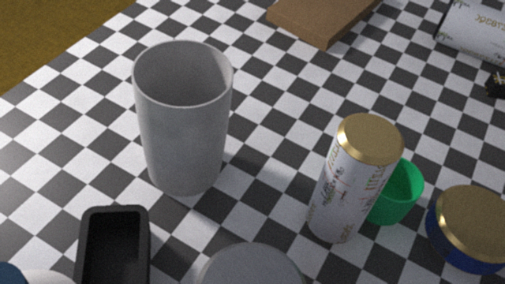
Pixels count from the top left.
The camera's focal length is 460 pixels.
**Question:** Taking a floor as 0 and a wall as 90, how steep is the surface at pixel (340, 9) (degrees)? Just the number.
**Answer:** 0

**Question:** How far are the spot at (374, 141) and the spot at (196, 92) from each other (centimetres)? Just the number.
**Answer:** 18.5

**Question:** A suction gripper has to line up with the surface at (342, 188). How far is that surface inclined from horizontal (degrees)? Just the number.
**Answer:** 90

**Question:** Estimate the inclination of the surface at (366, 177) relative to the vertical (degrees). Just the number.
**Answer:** 0

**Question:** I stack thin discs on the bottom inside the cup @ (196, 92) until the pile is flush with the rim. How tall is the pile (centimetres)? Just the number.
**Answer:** 12.6

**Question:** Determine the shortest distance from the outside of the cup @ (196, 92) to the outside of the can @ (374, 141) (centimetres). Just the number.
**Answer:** 9.2

